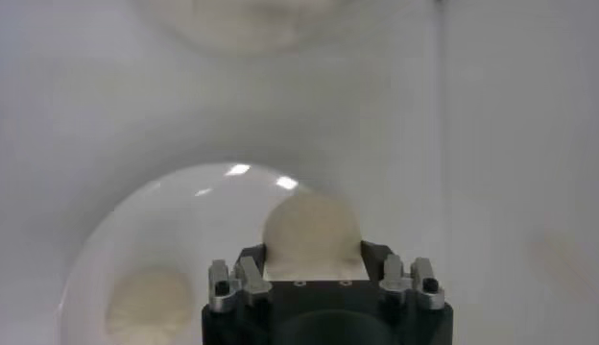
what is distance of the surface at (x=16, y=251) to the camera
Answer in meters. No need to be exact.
Approximately 0.30 m.

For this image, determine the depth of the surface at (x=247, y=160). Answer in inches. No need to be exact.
Maybe 15 in.

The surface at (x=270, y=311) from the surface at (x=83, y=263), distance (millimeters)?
Somewhere around 254 mm.

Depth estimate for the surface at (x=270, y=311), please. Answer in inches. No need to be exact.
About 6 in.

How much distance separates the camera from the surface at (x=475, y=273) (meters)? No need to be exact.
Close to 0.42 m.

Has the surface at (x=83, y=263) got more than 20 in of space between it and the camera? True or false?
false

